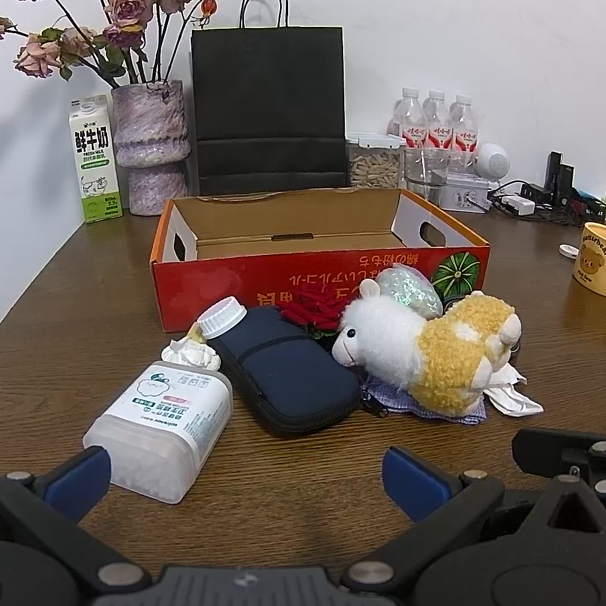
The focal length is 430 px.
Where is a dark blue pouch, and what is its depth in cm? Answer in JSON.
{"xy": [290, 383], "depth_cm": 28.3}
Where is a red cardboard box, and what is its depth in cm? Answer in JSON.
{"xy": [360, 238], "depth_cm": 58.0}
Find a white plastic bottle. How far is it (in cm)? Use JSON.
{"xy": [437, 111], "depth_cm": 70.9}
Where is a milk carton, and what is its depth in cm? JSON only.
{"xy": [90, 124], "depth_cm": 64.4}
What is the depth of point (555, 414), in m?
0.27
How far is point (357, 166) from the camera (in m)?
0.70
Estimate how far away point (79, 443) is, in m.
0.28
